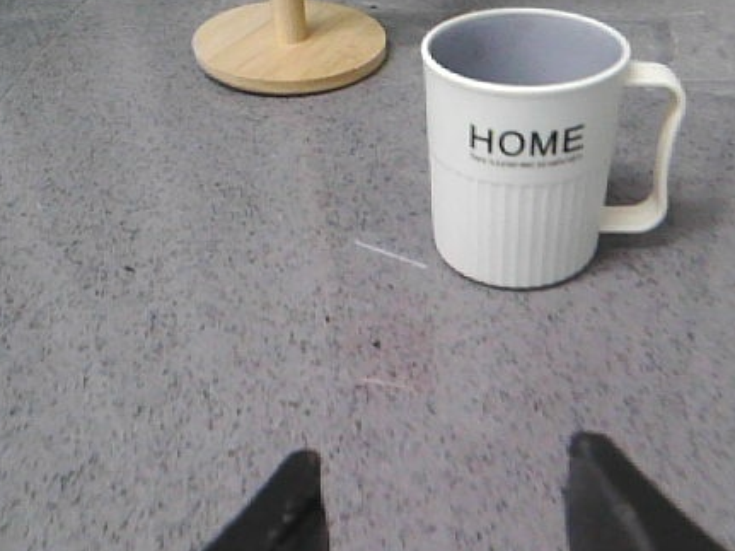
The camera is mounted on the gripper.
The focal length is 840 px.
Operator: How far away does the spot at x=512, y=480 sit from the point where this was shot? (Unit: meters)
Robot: Depth: 0.283 meters.
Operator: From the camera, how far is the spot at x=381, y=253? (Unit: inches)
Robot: Depth: 15.4 inches.
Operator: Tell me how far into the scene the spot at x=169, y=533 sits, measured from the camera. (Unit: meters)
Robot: Somewhere near 0.276 meters.
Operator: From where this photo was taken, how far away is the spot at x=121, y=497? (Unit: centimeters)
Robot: That's 28.9 centimeters.
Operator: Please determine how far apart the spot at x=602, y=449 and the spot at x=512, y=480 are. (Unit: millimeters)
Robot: I'd say 184 millimeters.
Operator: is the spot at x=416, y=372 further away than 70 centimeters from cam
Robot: nope
